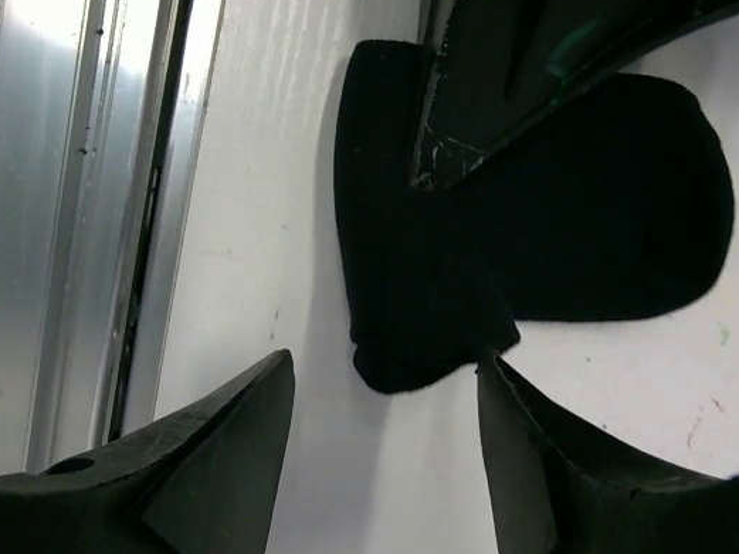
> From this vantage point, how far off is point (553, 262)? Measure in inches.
7.8 in.
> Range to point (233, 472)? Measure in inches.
3.9 in.
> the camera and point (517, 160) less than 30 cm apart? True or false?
True.
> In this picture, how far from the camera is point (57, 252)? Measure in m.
0.174 m.
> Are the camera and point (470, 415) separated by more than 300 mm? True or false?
False.
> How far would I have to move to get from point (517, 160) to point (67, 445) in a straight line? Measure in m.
0.176 m.
